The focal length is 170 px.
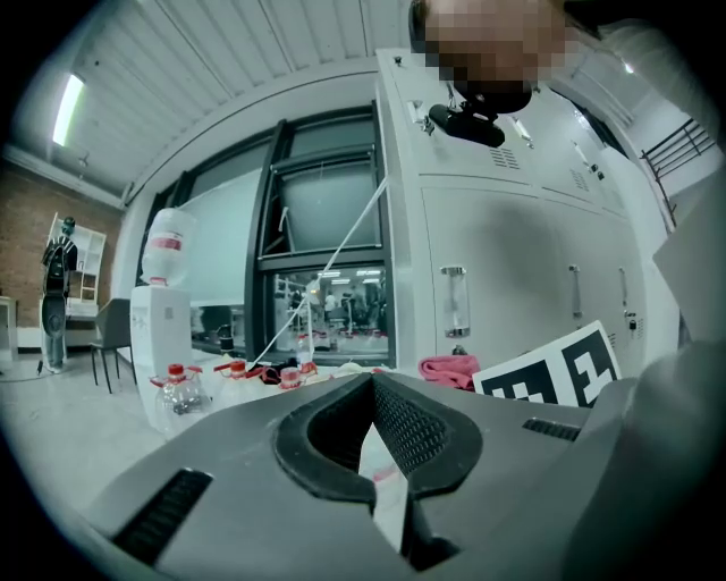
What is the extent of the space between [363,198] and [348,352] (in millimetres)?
1089

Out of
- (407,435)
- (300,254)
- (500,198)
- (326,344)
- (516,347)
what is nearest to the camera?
(407,435)

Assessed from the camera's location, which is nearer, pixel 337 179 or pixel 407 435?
pixel 407 435

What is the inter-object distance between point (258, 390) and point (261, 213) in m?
1.13

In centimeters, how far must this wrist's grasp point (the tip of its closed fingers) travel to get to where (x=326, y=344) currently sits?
111.6

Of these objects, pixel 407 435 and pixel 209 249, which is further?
pixel 209 249

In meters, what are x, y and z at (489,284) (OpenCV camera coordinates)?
(0.193, -0.008, 0.237)

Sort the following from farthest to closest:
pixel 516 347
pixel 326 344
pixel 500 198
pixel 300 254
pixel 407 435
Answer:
1. pixel 326 344
2. pixel 300 254
3. pixel 500 198
4. pixel 516 347
5. pixel 407 435

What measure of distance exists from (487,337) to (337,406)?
0.26m

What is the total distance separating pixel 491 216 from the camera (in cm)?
24.6

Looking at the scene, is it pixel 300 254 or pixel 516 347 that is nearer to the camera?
pixel 516 347

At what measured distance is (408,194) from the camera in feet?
0.87

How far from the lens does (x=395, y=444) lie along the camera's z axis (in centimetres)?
7.6

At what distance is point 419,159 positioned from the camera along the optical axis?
0.27 meters

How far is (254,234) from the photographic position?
103.1 centimetres

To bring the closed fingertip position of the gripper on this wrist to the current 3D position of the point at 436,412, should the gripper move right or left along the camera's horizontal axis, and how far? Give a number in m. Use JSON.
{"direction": "right", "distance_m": 0.021}

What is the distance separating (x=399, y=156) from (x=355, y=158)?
3.589ft

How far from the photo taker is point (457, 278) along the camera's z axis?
0.800 ft

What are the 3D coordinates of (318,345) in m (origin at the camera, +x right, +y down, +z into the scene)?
(-0.342, 0.394, 1.144)

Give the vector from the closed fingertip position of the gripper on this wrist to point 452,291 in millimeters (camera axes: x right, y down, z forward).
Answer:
(120, -51, 133)

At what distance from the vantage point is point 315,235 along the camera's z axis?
1.22 m

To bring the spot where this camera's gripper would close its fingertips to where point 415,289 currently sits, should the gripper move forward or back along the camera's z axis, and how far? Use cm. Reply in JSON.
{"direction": "forward", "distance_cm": 13.9}

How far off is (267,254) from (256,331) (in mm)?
540

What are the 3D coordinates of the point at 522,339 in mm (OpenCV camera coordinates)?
(258, 84, 221)

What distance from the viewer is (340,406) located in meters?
0.07

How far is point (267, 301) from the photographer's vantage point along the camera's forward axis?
1.14 meters

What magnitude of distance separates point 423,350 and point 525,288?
0.674ft
